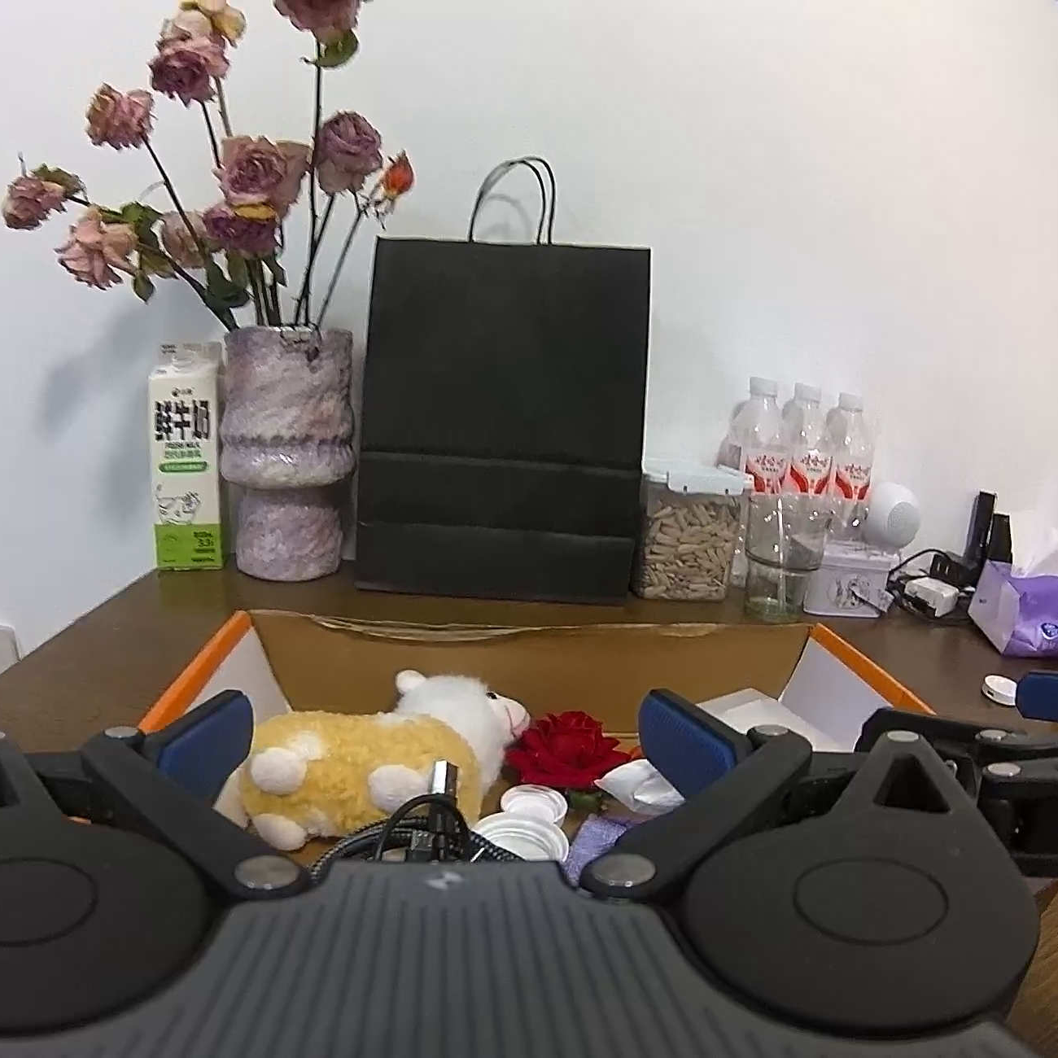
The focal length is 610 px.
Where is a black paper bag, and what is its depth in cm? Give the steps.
Location: (503, 405)
Edge pixels: (494, 597), (511, 245)
Span in pixels = sqrt((511 - 494)^2 + (597 - 245)^2) = 352 px
Physical span: about 32.2 cm
Distance = focal length * physical span / span in pixels = 610 * 32.2 / 352 = 55.8 cm
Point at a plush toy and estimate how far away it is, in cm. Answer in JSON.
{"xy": [318, 773], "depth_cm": 21.8}
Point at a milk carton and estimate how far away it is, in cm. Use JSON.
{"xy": [187, 526], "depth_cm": 58.2}
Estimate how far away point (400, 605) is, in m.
0.535
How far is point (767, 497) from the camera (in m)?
0.548
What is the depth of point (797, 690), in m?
0.311
